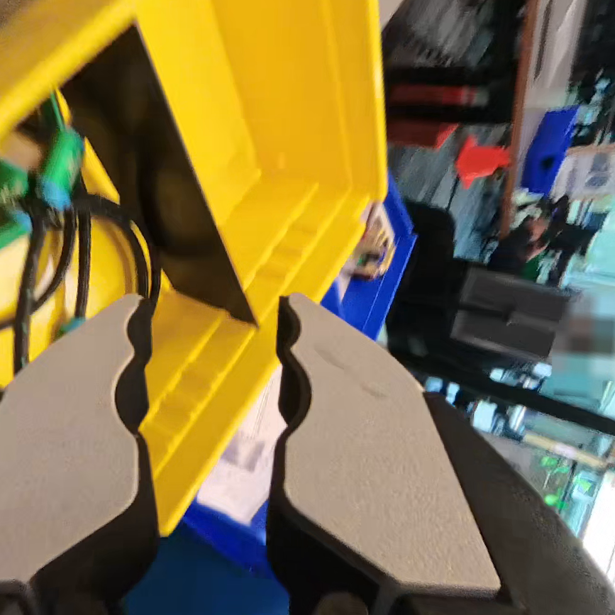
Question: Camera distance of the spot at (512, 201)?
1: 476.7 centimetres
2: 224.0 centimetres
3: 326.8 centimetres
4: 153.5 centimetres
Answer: 2: 224.0 centimetres

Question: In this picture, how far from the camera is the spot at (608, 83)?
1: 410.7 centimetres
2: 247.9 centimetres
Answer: 1: 410.7 centimetres

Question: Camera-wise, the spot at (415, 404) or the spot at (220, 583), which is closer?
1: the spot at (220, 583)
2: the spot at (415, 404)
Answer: 2: the spot at (415, 404)

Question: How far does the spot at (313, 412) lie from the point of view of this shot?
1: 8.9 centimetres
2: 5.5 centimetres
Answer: 1: 8.9 centimetres

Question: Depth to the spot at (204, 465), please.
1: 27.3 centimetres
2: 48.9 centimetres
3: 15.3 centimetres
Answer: 1: 27.3 centimetres

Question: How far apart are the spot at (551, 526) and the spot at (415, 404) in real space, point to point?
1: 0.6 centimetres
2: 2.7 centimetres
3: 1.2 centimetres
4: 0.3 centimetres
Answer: 2: 2.7 centimetres

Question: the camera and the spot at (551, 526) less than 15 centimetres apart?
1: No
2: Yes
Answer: 2: Yes

